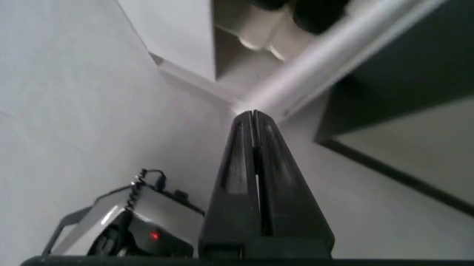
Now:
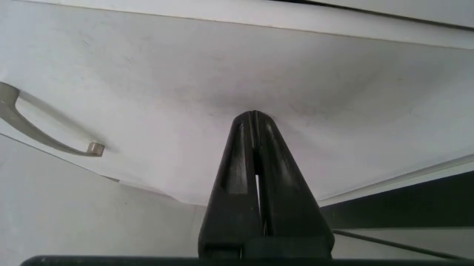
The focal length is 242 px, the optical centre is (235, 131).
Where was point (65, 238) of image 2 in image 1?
[109, 101]
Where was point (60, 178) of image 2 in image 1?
[108, 52]
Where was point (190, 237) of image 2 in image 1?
[209, 124]
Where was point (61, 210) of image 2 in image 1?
[107, 78]
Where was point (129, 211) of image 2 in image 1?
[163, 92]
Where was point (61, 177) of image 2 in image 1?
[109, 52]
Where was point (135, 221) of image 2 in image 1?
[167, 101]
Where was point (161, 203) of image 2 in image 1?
[191, 92]
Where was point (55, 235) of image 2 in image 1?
[102, 96]
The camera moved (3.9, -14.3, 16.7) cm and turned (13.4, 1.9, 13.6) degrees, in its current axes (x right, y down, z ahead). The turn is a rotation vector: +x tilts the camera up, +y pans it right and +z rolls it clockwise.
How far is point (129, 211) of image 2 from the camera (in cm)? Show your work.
Same point in image 1: (163, 92)
Lens distortion: small
With the camera's turn undone = (163, 92) rotated by (-13.4, -1.9, -13.6) degrees = (154, 167)
Disparity in y = 167 − 211 = -44 px
Pixels from centre = 167 − 131 = 36 px
Depth = (focal length × move down − pixels from centre × move ahead) / disparity = (242 × (-14.3) − 36 × 16.7) / (-44) = (-3460.6 − 601.2) / (-44) = -4061.8 / (-44) = 92.3 cm
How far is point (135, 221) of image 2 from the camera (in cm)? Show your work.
Same point in image 1: (167, 101)
Lens distortion: small
With the camera's turn undone = (167, 101) rotated by (-13.4, -1.9, -13.6) degrees = (159, 175)
Disparity in y = 175 − 221 = -46 px
Pixels from centre = 175 − 131 = 44 px
Depth = (focal length × move down − pixels from centre × move ahead) / disparity = (242 × (-14.3) − 44 × 16.7) / (-46) = (-3460.6 − 734.8) / (-46) = -4195.4 / (-46) = 91.2 cm
